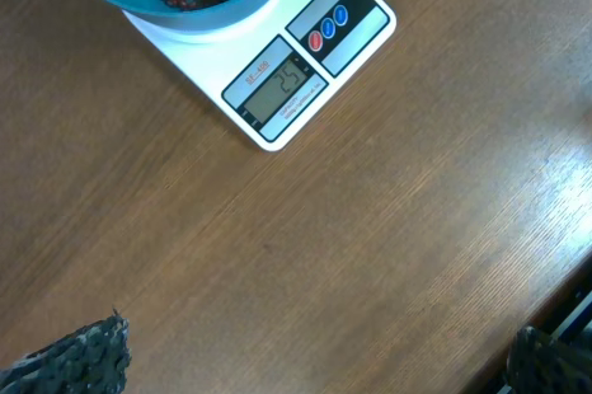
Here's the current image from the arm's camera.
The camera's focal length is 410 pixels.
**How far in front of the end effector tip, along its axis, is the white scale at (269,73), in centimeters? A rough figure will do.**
27cm.

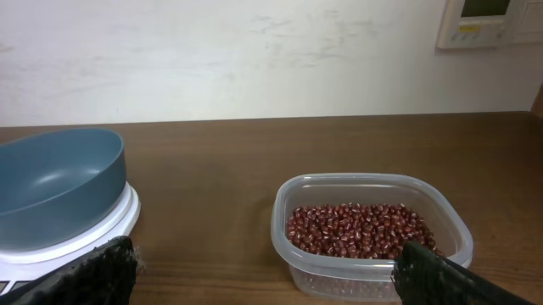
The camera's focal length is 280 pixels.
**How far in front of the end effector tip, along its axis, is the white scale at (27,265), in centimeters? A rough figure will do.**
13cm.

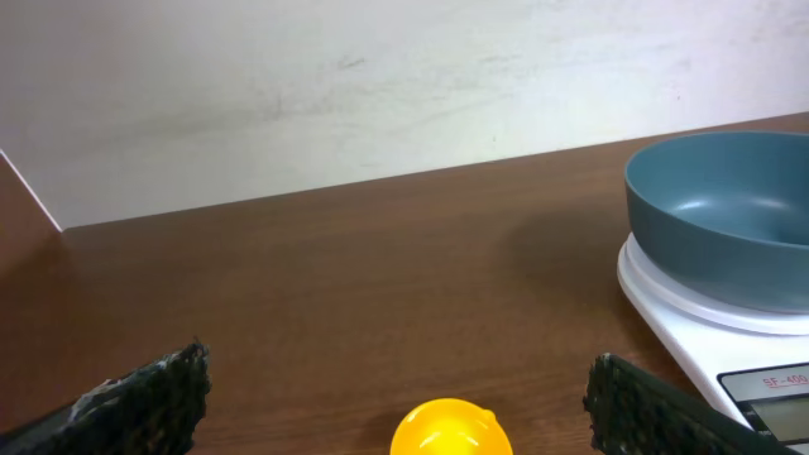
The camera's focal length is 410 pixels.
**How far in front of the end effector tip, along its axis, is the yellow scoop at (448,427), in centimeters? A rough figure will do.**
9cm.

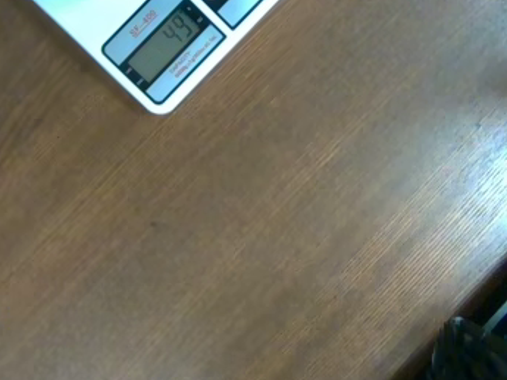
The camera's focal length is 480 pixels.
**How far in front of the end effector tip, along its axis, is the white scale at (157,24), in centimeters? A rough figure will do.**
27cm.

